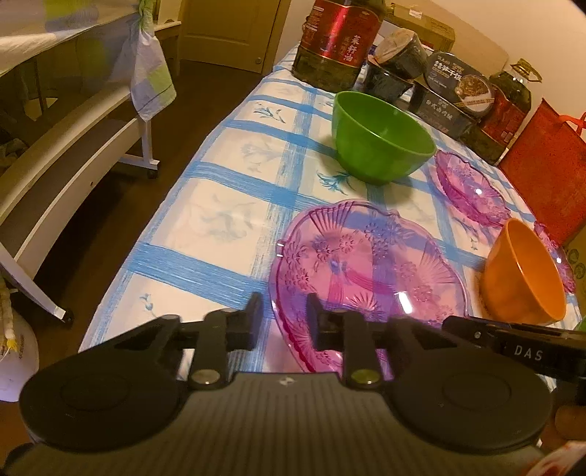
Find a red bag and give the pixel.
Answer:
(549, 161)

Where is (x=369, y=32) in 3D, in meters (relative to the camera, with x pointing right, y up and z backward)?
(0.180, 0.428, -0.450)

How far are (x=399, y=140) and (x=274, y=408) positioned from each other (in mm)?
398

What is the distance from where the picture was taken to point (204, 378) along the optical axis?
0.192 feet

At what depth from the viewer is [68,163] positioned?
49.8 cm

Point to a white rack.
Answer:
(73, 146)

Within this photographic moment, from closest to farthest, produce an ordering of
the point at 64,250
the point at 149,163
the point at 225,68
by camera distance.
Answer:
the point at 64,250 → the point at 149,163 → the point at 225,68

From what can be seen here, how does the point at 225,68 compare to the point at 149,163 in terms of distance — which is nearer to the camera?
the point at 149,163

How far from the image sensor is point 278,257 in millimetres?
183

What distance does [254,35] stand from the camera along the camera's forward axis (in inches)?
60.64

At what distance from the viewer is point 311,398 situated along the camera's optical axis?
0.053m

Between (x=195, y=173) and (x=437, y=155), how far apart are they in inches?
14.31

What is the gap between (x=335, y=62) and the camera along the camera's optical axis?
49.9cm

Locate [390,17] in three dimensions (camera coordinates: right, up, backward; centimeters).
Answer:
(60.6, 124.3, -112.9)

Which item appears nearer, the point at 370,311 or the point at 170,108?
the point at 370,311

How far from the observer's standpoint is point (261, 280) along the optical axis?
0.213m

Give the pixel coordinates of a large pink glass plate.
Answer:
[366,264]

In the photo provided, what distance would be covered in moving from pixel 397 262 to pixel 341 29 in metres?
0.489

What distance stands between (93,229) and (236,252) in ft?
2.517

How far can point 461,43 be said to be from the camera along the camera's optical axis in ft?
4.026
